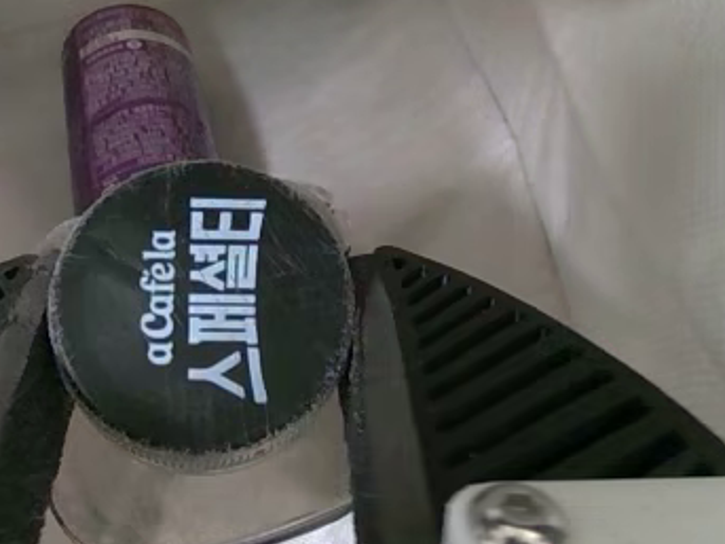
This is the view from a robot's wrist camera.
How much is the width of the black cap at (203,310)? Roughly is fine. 4 cm.
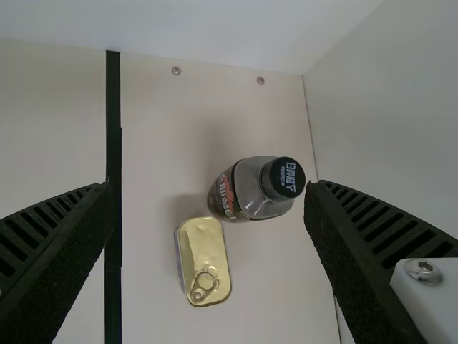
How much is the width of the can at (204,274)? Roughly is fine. 6 cm.
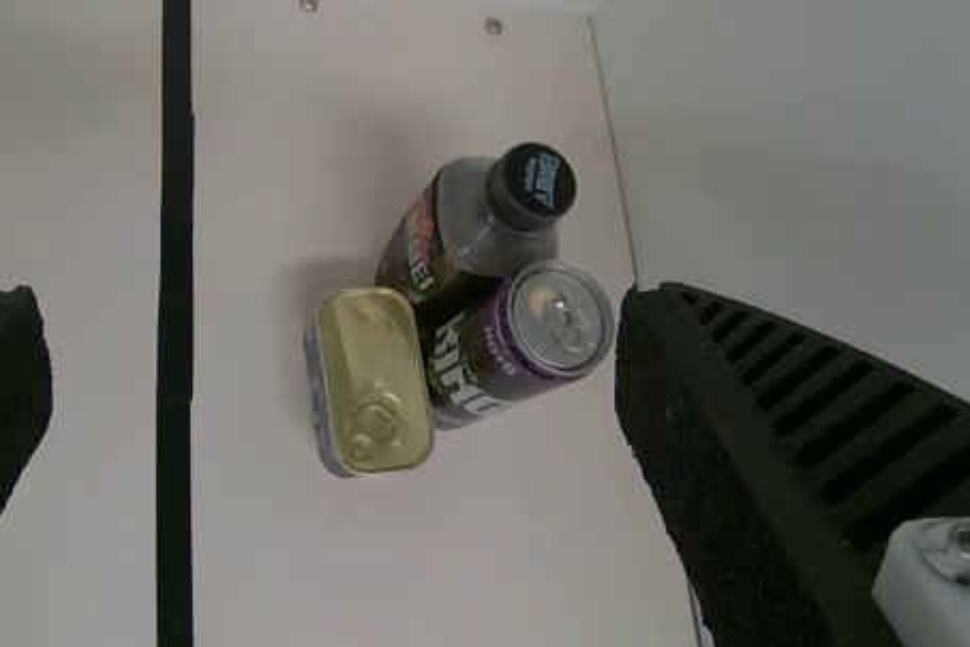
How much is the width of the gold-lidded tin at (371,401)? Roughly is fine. 6 cm.
